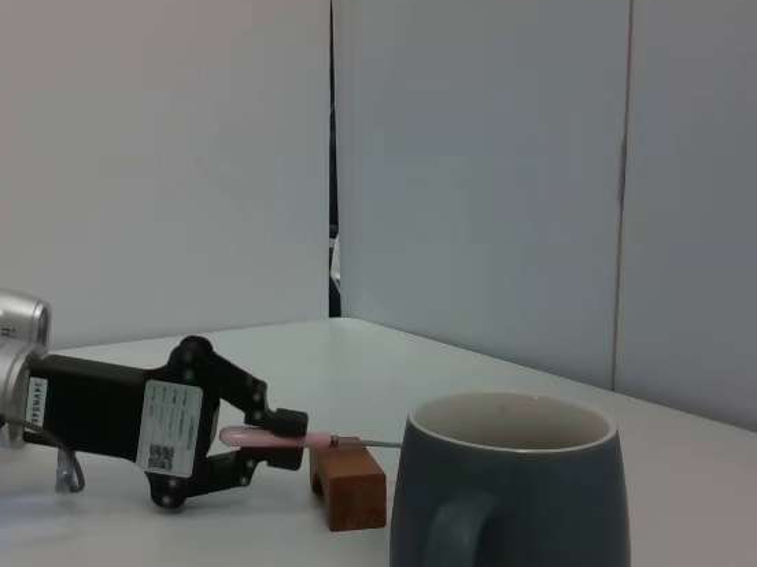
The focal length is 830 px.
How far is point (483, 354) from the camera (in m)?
0.834
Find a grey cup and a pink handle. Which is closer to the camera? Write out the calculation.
Grey cup: at (512, 515), depth ≈ 27.8 cm
Pink handle: at (253, 438), depth ≈ 44.8 cm
Compare the depths: 27.8 < 44.8
Answer: grey cup
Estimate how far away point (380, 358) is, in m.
0.825
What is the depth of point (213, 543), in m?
0.414
